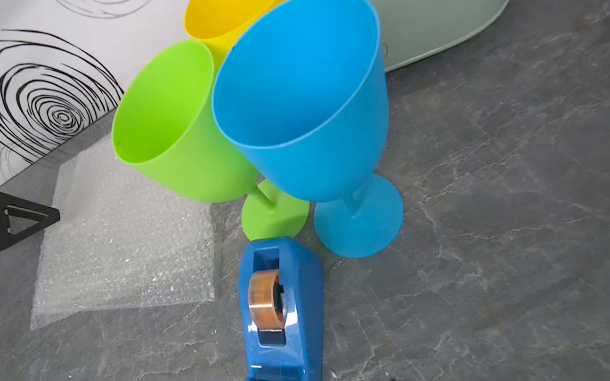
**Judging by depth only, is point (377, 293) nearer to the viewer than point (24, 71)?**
Yes.

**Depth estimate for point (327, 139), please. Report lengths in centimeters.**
13.7 cm.

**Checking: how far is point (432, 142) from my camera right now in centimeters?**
29.8 cm.

